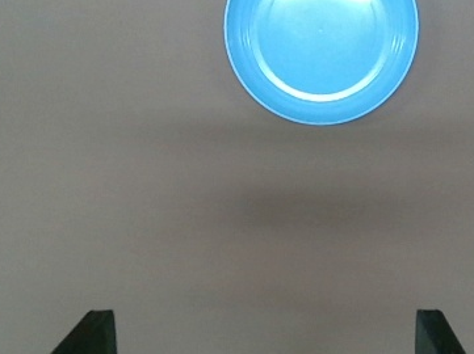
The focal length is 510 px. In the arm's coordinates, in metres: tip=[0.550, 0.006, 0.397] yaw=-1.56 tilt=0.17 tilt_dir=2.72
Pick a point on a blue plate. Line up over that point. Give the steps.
Blue plate: pixel (319, 11)
Going straight down, the gripper lands at: (315, 99)
Offset right in the image ~ 0.005 m
Offset up in the image ~ 0.093 m
Image right, in the arm's axes = (cos(yaw), sin(yaw)) = (cos(-1.56), sin(-1.56)) = (0.011, -1.000)
Image up, in the arm's axes = (-sin(yaw), cos(yaw)) = (1.000, 0.011)
Move = offset right * image right + offset up * image up = 0.005 * (0.011, -1.000) + 0.093 * (1.000, 0.011) = (0.093, -0.004) m
New position = tip + move = (0.550, 0.006) + (0.093, -0.004) = (0.643, 0.002) m
Distance to move = sqrt(0.093**2 + (-0.004)**2) = 0.093 m
Lined up before moving (within 0.02 m)? 0.093 >= 0.02, so no
